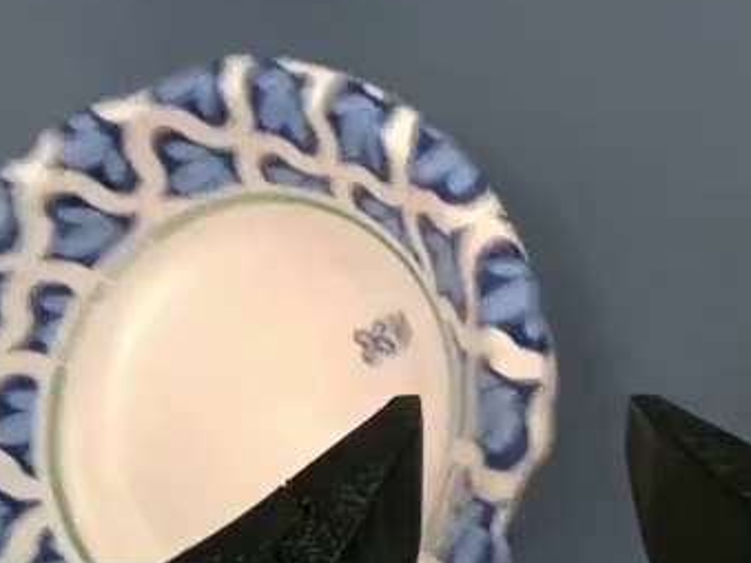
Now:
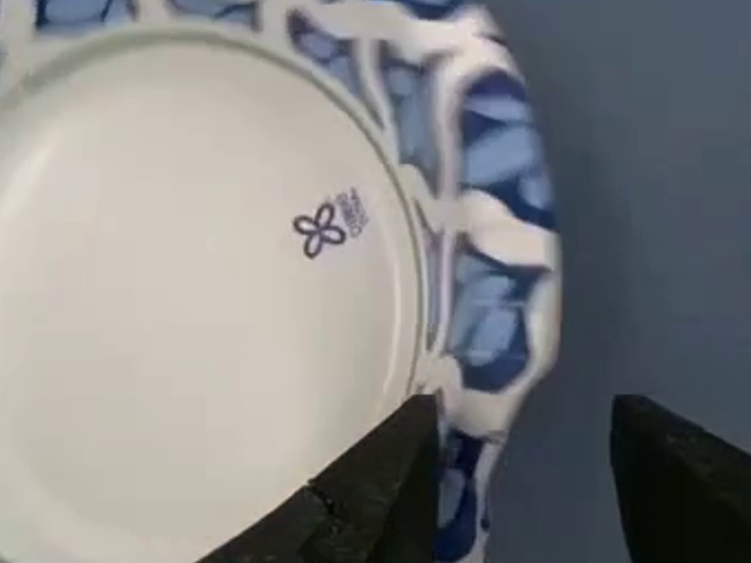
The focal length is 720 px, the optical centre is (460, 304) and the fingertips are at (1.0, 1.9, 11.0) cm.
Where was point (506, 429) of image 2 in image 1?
[516, 497]
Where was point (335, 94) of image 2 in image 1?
[387, 241]
